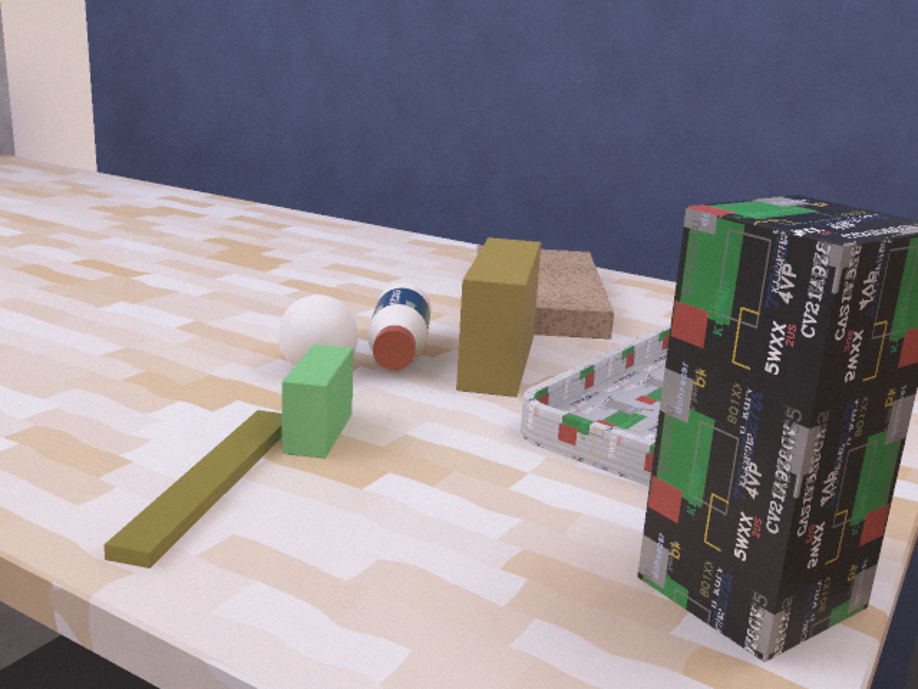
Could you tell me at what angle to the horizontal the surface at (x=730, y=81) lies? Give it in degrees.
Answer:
around 90°
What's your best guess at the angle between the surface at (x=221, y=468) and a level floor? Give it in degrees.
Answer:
around 1°
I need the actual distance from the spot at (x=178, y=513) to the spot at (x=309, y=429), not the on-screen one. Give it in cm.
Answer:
around 10.1 cm
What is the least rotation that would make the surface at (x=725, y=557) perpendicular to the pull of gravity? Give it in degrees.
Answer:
around 90°
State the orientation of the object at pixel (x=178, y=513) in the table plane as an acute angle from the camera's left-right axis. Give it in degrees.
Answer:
around 77°
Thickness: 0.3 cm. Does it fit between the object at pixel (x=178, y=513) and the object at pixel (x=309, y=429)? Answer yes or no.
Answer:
yes
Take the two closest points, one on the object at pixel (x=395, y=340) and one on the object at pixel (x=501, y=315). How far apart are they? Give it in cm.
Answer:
around 3.0 cm
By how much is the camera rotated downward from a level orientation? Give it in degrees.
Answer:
around 19°
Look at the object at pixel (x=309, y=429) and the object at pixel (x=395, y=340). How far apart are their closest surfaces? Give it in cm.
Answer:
around 6.7 cm
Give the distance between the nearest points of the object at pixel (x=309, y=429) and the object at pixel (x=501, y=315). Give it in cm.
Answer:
around 8.4 cm
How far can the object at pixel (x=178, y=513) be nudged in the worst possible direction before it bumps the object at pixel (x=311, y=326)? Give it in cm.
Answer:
around 6.9 cm
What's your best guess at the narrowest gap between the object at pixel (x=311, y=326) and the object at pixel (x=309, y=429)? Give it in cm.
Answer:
around 4.2 cm
